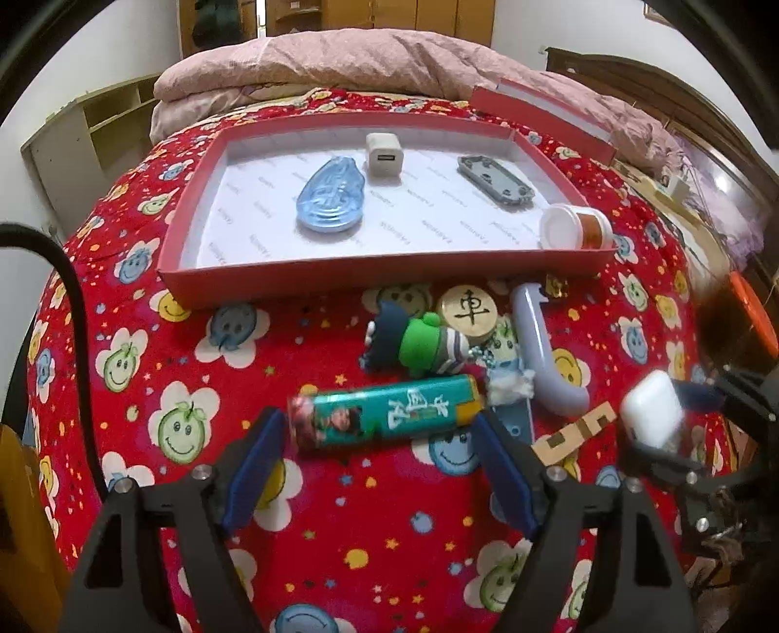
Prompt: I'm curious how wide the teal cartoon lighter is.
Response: Roughly 2.1 centimetres

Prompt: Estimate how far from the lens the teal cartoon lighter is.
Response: Roughly 11.7 centimetres

